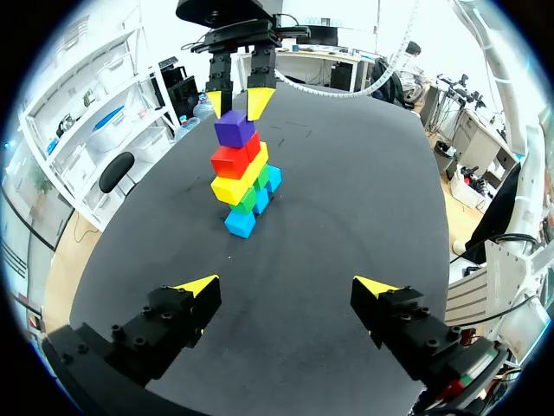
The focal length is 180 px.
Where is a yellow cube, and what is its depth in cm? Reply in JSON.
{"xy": [229, 191], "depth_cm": 19.6}
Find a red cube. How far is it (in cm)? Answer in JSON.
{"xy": [229, 160], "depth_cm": 18.0}
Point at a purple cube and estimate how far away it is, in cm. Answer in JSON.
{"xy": [235, 130], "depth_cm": 16.3}
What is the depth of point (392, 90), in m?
0.857
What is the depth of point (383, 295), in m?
0.069
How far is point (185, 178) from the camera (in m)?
0.338
